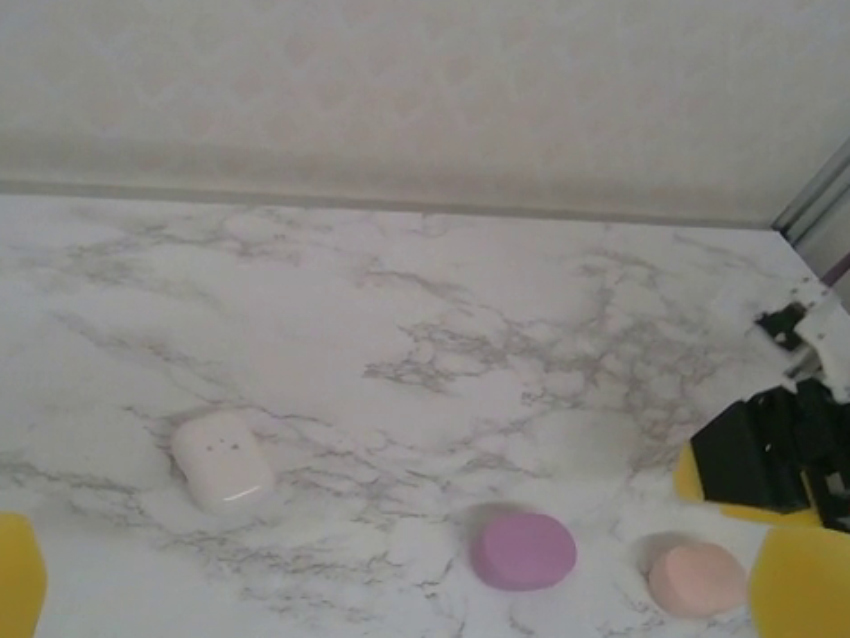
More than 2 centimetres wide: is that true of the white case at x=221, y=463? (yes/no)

yes

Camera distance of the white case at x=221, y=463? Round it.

38 centimetres

